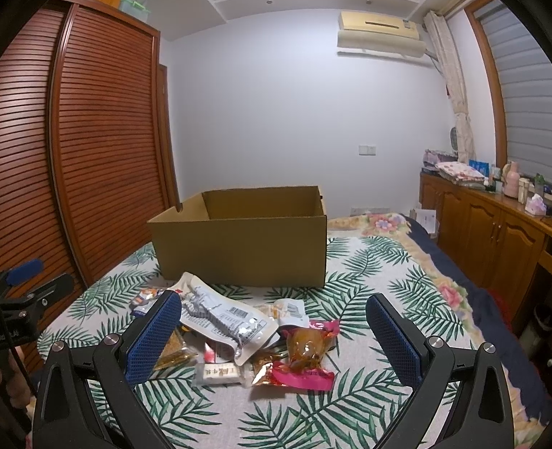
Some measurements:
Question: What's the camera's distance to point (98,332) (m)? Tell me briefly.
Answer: Depth: 0.238 metres.

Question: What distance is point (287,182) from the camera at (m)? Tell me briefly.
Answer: Around 2.127 metres.

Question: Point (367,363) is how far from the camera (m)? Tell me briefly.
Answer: Roughly 0.199 metres.

